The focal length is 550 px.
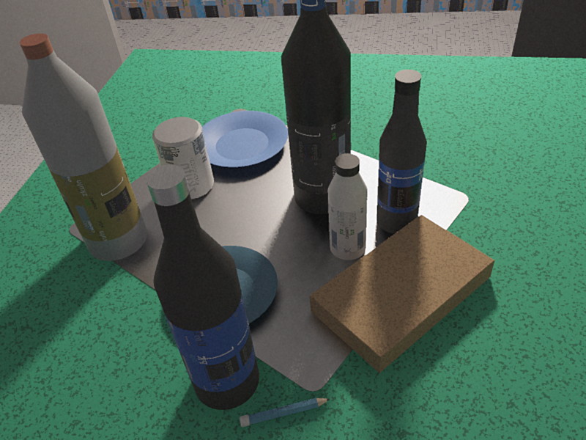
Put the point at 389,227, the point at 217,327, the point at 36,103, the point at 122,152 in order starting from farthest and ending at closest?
the point at 122,152, the point at 389,227, the point at 36,103, the point at 217,327

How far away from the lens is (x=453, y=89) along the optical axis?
3.411 ft

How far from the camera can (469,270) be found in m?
0.679

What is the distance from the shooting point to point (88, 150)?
660 millimetres

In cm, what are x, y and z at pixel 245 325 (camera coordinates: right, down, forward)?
(-4.7, 10.6, 55.0)

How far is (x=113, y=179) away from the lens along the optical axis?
70.6 centimetres

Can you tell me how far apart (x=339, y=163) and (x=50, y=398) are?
0.433 metres

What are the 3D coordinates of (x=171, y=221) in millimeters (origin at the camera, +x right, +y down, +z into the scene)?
(-97, 1, 438)

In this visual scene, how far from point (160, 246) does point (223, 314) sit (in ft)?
1.064

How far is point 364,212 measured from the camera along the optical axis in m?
0.702

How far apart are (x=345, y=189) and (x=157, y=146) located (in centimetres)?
29.9

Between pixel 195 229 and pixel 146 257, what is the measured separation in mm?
352

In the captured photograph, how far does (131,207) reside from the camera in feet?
2.479

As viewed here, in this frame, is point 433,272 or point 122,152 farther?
point 122,152

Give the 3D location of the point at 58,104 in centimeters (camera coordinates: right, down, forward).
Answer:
(-26.3, -13.0, 61.8)

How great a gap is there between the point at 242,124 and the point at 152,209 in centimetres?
24.4

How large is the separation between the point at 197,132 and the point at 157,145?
61 mm

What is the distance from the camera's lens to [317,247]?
77.1 centimetres

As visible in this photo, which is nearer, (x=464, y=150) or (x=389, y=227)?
(x=389, y=227)

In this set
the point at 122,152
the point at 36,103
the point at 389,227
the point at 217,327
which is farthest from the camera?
the point at 122,152

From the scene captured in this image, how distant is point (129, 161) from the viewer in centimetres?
95.1

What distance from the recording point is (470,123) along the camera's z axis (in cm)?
95.8
